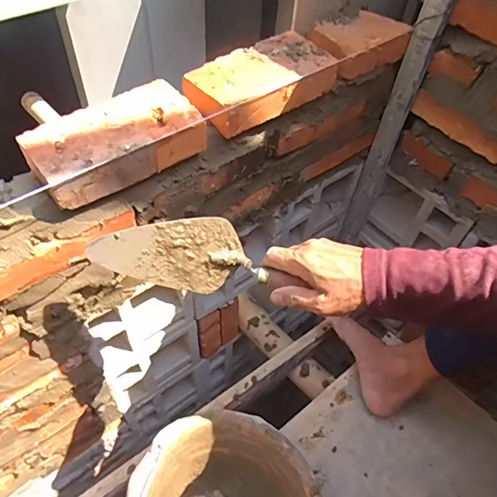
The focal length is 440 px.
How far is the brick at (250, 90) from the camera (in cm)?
57.9
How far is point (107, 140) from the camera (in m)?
0.478
